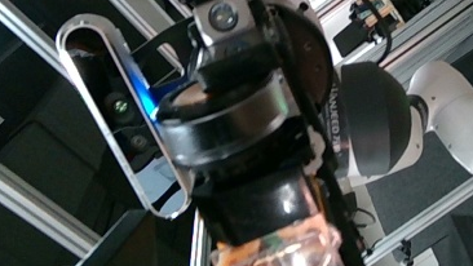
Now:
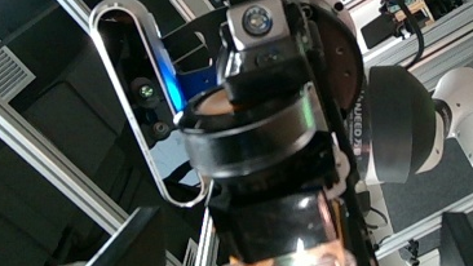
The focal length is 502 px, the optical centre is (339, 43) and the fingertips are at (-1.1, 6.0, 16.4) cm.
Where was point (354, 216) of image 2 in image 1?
[336, 199]
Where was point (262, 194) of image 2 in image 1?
[243, 176]
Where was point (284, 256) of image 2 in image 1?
[270, 234]
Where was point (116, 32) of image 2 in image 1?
[85, 52]
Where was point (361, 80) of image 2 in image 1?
[331, 75]
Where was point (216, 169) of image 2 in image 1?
[196, 157]
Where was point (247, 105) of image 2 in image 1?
[220, 92]
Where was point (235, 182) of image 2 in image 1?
[216, 168]
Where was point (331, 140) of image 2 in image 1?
[305, 122]
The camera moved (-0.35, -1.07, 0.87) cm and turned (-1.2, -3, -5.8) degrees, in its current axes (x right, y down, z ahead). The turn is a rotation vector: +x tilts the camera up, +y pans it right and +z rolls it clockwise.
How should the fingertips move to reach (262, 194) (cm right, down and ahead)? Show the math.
In image 1: (243, 176)
Lens distortion: small
Without the rotation = (243, 176) rotated by (1.2, 3, 5.8) degrees = (258, 155)
Parallax in y = 155 - 194 = -39 px
Pixels from centre = 155 - 43 = 112 px
Depth = (focal length * move down - pixels from centre * move ahead) / parallax = (502 * (-1.07) - 112 * 0.87) / (-39) = (-537.14 - 97.44) / (-39) = -634.58 / (-39) = 16.3 cm
Right of the camera = (x - centre x) * depth / focal length = (262 - 339) * 16.3 / 502 = -2.5 cm
Down from the camera = (y - centre y) * depth / focal length = (194 - 43) * 16.3 / 502 = 4.9 cm
Offset = (right, down, depth) - fingertips = (-2.5, 4.9, 16.3) - (-1.1, 6.0, 16.4) = (-1.4, -1.1, -0.1) cm
Would closing now pinch that exact spot? maybe
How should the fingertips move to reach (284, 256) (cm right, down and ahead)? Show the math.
In image 1: (270, 234)
Lens distortion: small
Without the rotation = (270, 234) rotated by (1.2, 3, 5.8) degrees = (279, 214)
Parallax in y = 214 - 256 = -42 px
Pixels from centre = 214 - 43 = 171 px
Depth = (focal length * move down - pixels from centre * move ahead) / parallax = (502 * (-1.07) - 171 * 0.87) / (-42) = (-537.14 - 148.77) / (-42) = -685.91 / (-42) = 16.3 cm
Right of the camera = (x - centre x) * depth / focal length = (284 - 339) * 16.3 / 502 = -1.8 cm
Down from the camera = (y - centre y) * depth / focal length = (256 - 43) * 16.3 / 502 = 6.9 cm
Offset = (right, down, depth) - fingertips = (-1.8, 6.9, 16.3) - (-1.1, 6.0, 16.4) = (-0.7, 0.9, -0.1) cm
Would closing now pinch that exact spot? yes
